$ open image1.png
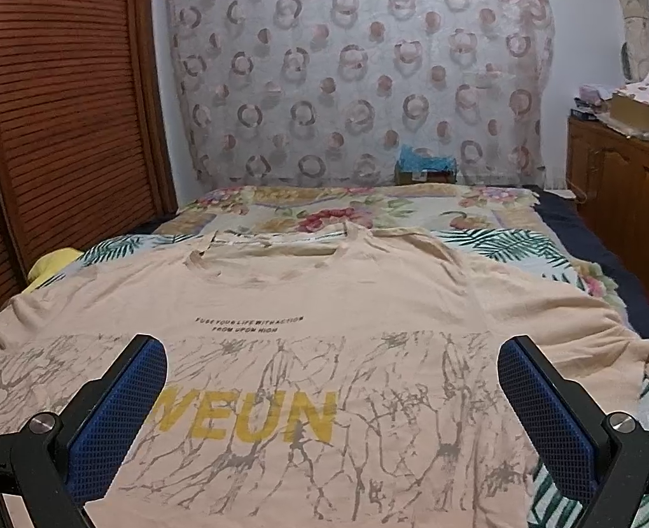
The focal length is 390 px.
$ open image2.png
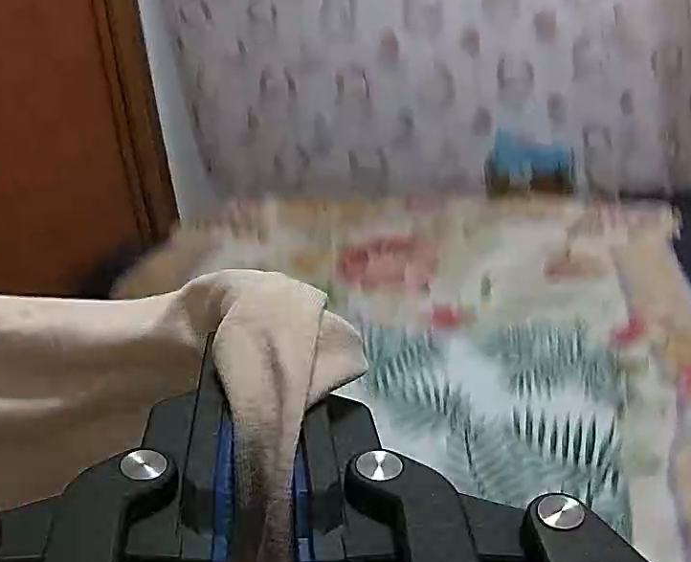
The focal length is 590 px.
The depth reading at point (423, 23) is 2.1 meters.
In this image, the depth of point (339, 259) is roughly 1.4 meters.
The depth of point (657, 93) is 2.0 meters.
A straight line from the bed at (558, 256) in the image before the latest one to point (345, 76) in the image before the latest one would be 1.9 meters long.
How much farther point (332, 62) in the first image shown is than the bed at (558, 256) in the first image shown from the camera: 1.5 meters.
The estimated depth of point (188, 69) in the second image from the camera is 2.3 meters.
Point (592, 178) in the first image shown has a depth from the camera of 1.7 meters.
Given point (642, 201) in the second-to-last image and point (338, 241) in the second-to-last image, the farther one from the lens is point (642, 201) in the second-to-last image.
